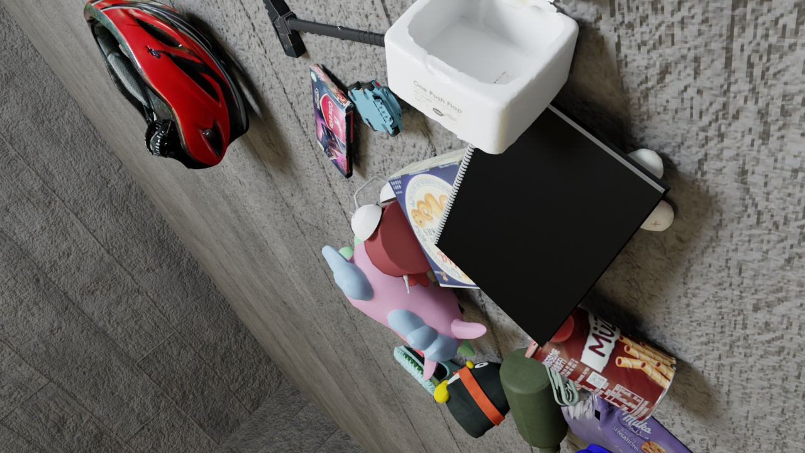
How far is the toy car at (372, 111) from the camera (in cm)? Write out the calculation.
Opposite edges: (364, 82), (394, 136)
Real size ≈ 6.5 cm
Size in the image = sqrt((394 - 364)^2 + (136 - 82)^2) = 62 px
Focal length ≈ 580 px
Depth = focal length * real size / size in the image = 580 * 6.5 / 62 = 60.8 cm
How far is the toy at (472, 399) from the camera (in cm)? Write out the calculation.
Opposite edges: (447, 407), (500, 364)
Real size ≈ 10.2 cm
Size in the image = sqrt((500 - 447)^2 + (407 - 364)^2) = 68 px
Depth = focal length * real size / size in the image = 580 * 10.2 / 68 = 87.0 cm
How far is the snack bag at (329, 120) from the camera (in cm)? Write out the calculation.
Opposite edges: (312, 64), (348, 178)
Real size ≈ 14.8 cm
Size in the image = sqrt((348 - 312)^2 + (178 - 64)^2) = 120 px
Depth = focal length * real size / size in the image = 580 * 14.8 / 120 = 71.5 cm
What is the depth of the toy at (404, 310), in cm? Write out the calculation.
Opposite edges: (329, 246), (443, 362)
Real size ≈ 21.1 cm
Size in the image = sqrt((443 - 329)^2 + (362 - 246)^2) = 163 px
Depth = focal length * real size / size in the image = 580 * 21.1 / 163 = 75.1 cm
